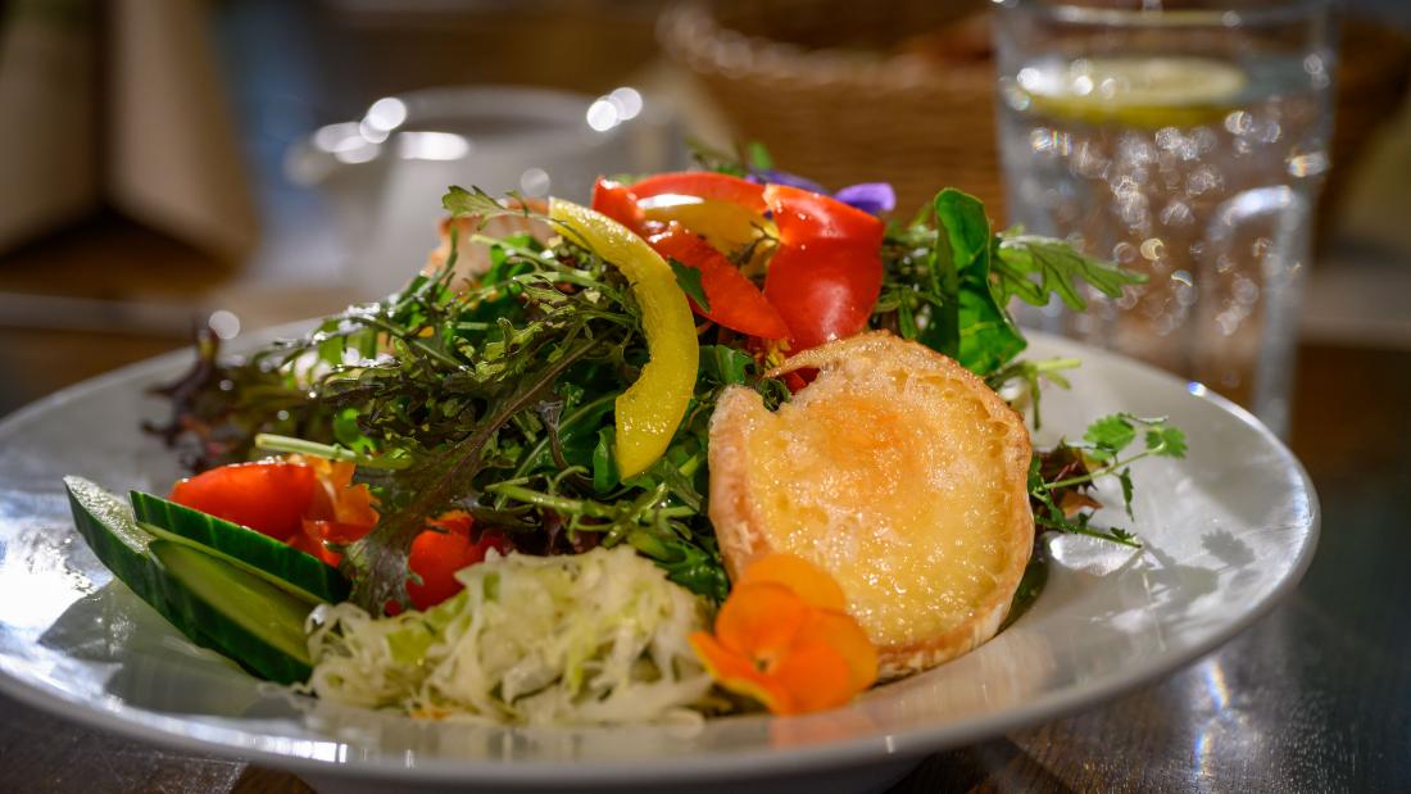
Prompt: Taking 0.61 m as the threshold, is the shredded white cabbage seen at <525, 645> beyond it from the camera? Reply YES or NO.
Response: NO.

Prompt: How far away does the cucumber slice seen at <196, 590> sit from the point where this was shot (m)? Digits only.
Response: 0.34

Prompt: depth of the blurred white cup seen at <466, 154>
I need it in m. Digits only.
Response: 0.58

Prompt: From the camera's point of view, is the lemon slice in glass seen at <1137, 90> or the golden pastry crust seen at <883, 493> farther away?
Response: lemon slice in glass

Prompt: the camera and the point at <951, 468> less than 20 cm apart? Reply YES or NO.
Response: NO.

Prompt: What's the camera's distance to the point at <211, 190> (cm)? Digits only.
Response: 79

